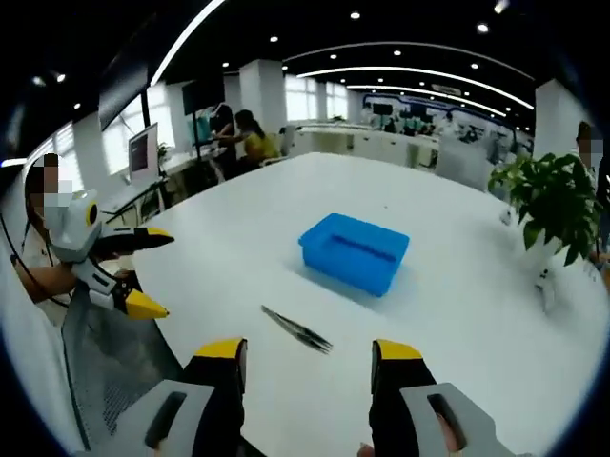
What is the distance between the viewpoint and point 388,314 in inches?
10.53

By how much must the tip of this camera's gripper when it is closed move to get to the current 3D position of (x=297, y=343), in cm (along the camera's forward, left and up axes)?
(11.6, 1.7, -7.0)

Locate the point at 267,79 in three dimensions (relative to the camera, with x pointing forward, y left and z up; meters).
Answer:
(2.981, 0.804, 3.275)

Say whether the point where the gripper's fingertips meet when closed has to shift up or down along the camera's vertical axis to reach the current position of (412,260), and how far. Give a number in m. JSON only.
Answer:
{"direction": "up", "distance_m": 0.028}

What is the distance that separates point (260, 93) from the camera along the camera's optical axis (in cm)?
307.0

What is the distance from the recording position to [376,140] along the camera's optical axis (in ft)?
7.61

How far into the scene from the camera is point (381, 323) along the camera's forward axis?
0.26 meters

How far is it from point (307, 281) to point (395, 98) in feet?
19.75

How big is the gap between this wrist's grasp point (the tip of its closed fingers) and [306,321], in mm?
152

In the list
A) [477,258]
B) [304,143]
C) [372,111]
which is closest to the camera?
[477,258]

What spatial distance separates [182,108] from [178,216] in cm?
436.7

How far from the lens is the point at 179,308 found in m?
0.28

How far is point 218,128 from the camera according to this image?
2.04m

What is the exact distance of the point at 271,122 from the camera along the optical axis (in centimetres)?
361.6

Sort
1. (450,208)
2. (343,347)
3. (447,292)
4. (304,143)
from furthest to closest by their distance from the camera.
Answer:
(304,143), (450,208), (447,292), (343,347)

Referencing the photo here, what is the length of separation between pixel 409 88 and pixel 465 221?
5.69m

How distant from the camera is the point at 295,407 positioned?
0.560ft

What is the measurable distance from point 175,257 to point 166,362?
0.859 feet

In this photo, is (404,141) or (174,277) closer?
(174,277)

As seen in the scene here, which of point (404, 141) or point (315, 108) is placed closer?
point (404, 141)

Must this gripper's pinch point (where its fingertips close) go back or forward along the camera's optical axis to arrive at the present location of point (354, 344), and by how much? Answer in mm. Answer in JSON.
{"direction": "forward", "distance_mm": 110}

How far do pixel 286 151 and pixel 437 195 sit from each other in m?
1.92

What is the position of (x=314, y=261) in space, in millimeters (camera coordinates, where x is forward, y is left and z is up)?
(346, -11, -32)

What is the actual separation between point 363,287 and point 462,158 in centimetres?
154.3

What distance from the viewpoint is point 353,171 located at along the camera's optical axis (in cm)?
82.6

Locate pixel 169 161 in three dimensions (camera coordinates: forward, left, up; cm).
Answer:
(209.9, 188.0, 111.2)
